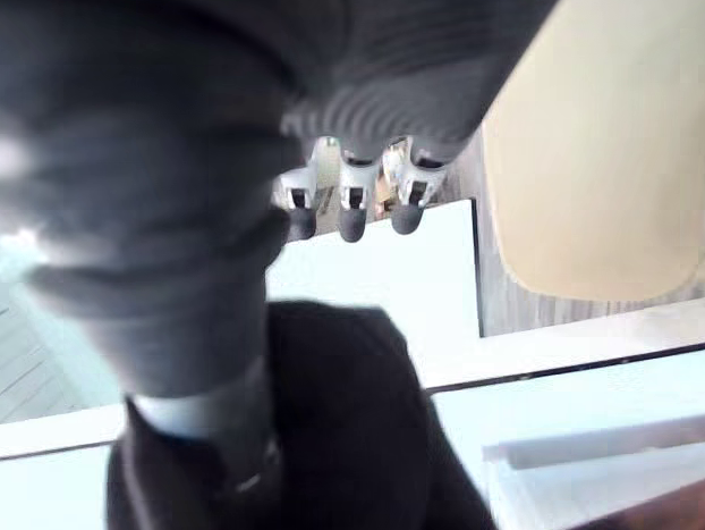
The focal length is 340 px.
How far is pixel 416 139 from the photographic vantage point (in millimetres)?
102

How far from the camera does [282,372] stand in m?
0.083

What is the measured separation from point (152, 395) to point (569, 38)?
39.6cm

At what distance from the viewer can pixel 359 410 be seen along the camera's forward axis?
0.082m

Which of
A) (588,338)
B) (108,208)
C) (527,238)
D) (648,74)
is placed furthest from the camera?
(588,338)

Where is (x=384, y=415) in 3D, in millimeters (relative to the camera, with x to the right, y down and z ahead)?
(8, 36, 80)

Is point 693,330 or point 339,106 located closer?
point 339,106

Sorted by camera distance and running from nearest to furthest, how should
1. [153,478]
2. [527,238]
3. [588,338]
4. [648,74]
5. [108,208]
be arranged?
[108,208], [153,478], [648,74], [527,238], [588,338]

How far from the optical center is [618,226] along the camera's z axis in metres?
0.349

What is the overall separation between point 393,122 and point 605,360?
0.545 m

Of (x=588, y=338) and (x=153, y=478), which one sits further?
(x=588, y=338)

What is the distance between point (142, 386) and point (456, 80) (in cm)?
8.7

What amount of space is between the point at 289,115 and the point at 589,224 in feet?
1.282

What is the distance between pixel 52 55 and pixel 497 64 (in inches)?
2.85

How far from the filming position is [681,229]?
0.333 metres

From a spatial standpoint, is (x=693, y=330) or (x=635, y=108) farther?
(x=693, y=330)

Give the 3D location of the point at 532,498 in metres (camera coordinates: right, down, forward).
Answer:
(0.237, 0.309, 0.444)

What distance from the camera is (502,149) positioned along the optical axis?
0.369m

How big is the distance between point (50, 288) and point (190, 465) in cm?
4.6

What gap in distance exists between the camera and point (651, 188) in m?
0.333

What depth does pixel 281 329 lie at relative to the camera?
8.6 centimetres

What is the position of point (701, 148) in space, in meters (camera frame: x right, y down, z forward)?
(0.324, -0.109, 0.322)

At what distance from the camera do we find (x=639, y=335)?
0.501 meters
